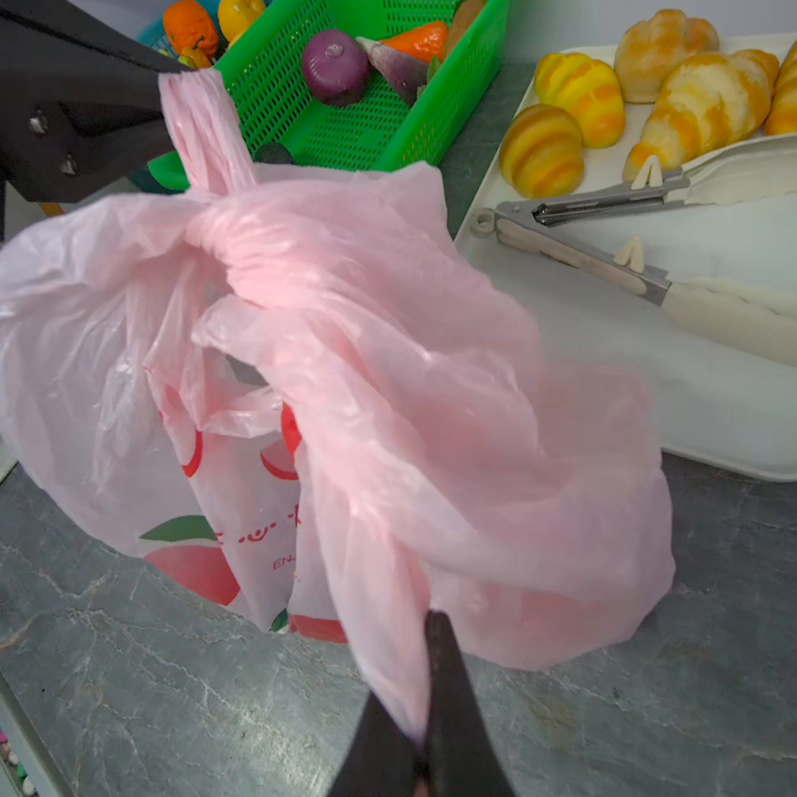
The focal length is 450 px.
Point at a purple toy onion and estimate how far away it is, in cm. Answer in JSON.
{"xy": [333, 59], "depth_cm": 49.1}
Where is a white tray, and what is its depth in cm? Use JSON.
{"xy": [754, 416], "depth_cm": 26.1}
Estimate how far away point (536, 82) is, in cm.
43.5
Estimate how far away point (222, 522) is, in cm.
14.6
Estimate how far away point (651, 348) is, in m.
0.30
